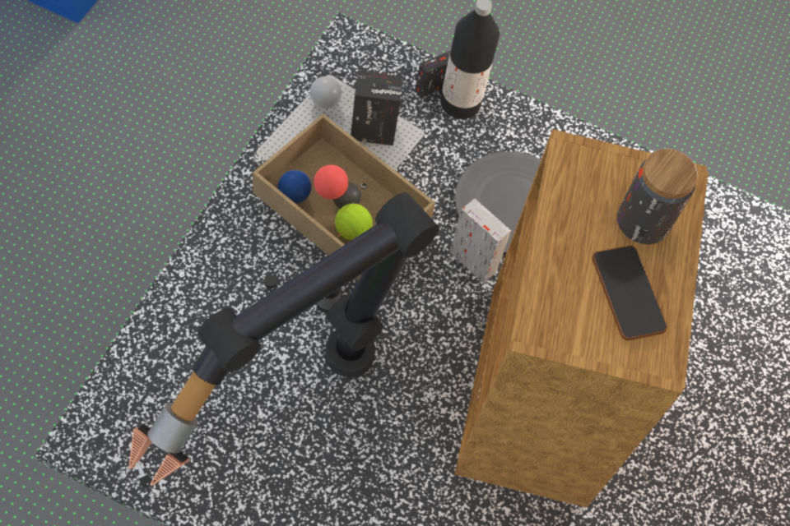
1. Depth check: which is nearer the camera, the spot at (625,318) or the bottle located at (470,62)?
[A] the spot at (625,318)
[B] the bottle located at (470,62)
[A]
2. How far off is the ball located at (331,182) from whoever took this picture?
[A] 1.21 metres
[B] 7.09 metres
[C] 2.19 metres
[D] 3.94 metres
[C]
3. Find the distance between the spot at (513,315) and the camera.
[A] 1.80 metres
[B] 0.71 metres
[C] 1.13 metres
[A]
4. How far is the box located at (432,75) from me, looking through this camera?
[A] 1.29 metres
[B] 2.39 metres
[B]
5. Looking at this photo, is the spot at (95,182) or the spot at (483,80) farther from where the picture was taken?
[A] the spot at (483,80)
[B] the spot at (95,182)
[B]
